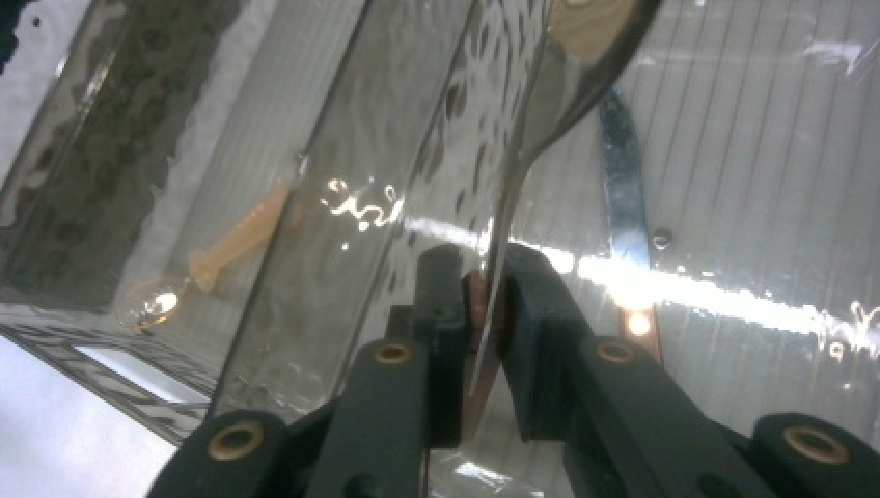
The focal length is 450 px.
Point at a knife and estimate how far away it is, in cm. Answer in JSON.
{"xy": [621, 154], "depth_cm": 19.7}
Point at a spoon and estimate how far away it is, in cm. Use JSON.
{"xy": [150, 303], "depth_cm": 27.6}
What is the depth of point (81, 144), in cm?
25.1
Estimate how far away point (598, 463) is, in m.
0.063
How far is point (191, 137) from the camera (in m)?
0.281
